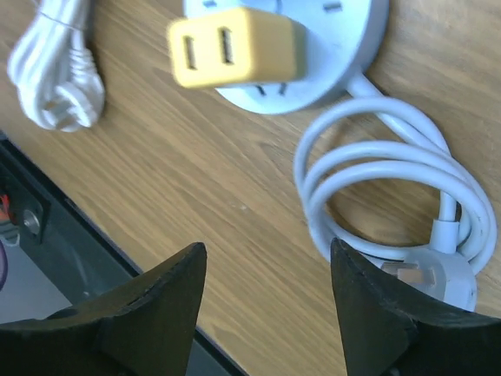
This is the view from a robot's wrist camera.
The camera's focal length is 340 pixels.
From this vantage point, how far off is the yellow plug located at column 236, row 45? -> 0.122 m
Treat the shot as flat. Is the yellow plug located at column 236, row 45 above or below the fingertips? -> above
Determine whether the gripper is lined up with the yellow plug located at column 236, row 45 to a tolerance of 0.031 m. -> no
